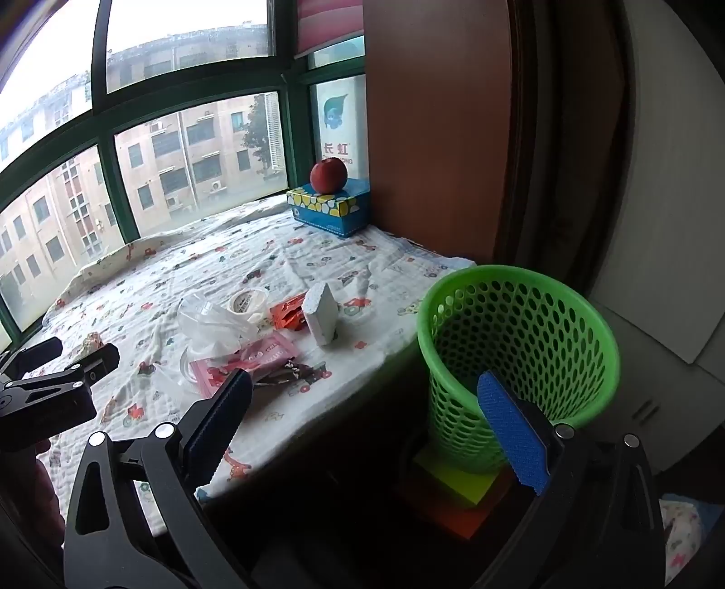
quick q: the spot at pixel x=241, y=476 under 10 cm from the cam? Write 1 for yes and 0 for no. 0
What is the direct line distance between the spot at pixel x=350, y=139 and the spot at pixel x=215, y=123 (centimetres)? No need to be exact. roughly 56 cm
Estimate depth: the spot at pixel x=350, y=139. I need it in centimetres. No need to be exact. roughly 102 cm
